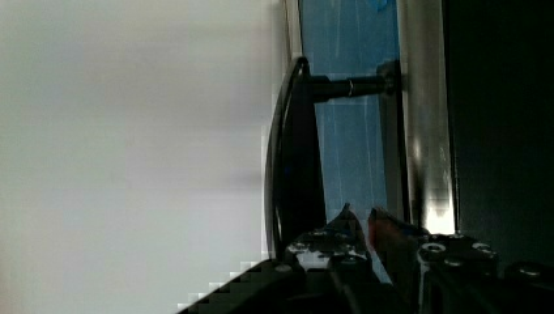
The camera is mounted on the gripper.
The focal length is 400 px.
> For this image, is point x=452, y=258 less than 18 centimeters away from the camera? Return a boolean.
true
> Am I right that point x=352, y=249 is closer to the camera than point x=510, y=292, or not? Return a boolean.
false
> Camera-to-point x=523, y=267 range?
11.0 centimeters
